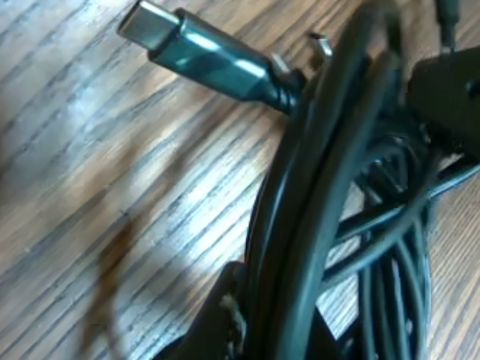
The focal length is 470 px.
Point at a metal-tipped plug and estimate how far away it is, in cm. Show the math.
Location: (187, 44)
Edge pixels: (198, 81), (223, 32)
Apparent size = sqrt((223 - 198)**2 + (81 - 32)**2) = 55 px
Physical size ~ 1.5 cm
Depth = focal length * physical size / apparent size = 470 * 1.5 / 55 = 12.8 cm
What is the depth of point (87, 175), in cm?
12.1
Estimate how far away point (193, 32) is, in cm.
12.7
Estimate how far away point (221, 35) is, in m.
0.134
